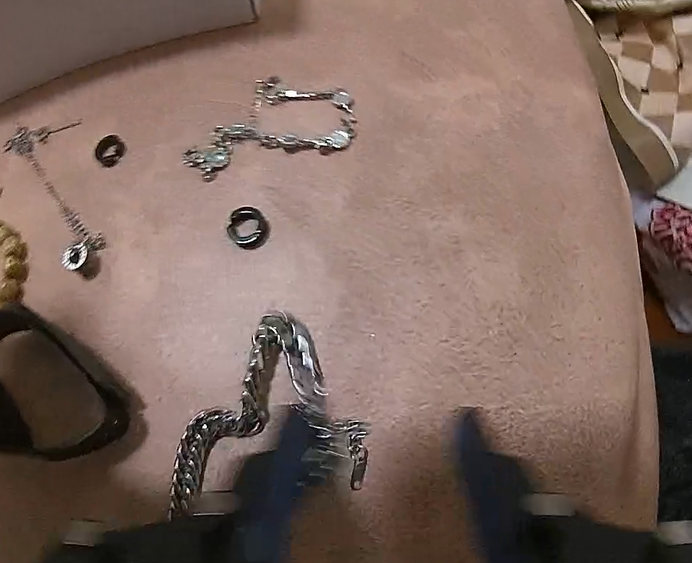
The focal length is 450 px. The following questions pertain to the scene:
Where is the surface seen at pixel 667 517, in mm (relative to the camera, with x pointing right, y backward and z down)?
(135, -133, 99)

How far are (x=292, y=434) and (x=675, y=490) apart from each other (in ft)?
0.563

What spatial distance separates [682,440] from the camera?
0.531 feet

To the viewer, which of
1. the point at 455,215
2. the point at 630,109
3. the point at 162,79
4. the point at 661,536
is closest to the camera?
the point at 661,536

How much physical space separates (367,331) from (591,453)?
0.082 metres

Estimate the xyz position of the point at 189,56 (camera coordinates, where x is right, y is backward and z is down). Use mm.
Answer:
(-72, -175, -101)

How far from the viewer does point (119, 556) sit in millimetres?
62

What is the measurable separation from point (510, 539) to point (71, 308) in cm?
15.7

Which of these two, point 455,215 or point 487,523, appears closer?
point 487,523

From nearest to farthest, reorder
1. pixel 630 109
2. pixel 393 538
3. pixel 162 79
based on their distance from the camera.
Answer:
pixel 393 538 < pixel 162 79 < pixel 630 109

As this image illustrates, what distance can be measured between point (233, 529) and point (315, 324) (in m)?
0.072

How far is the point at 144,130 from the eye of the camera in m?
0.164

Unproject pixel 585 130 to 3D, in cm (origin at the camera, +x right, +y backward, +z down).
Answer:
(9.3, -15.1, -6.1)

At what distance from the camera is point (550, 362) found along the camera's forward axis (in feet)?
0.418

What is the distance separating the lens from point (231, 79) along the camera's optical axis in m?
0.168

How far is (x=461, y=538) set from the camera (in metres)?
0.114

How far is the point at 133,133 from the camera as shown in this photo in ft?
0.538

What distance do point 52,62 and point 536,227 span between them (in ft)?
0.807

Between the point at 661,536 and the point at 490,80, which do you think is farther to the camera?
the point at 490,80

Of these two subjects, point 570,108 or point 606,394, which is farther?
point 570,108

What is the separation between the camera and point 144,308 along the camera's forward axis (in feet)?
0.464

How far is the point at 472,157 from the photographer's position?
149mm
